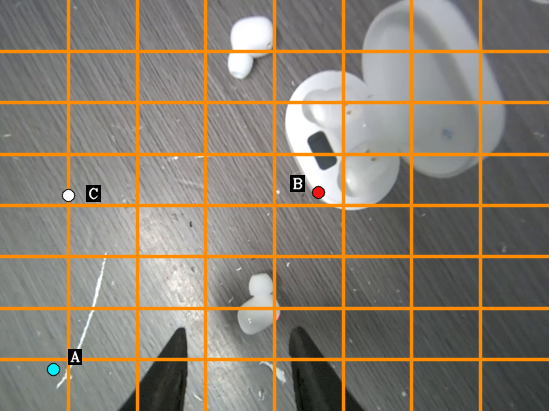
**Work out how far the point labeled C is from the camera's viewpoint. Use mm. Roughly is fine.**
Around 115 millimeters

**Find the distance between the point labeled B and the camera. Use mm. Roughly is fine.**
Around 107 millimeters

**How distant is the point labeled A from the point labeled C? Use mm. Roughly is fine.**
Around 95 millimeters

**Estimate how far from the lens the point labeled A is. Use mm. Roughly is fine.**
Around 114 millimeters

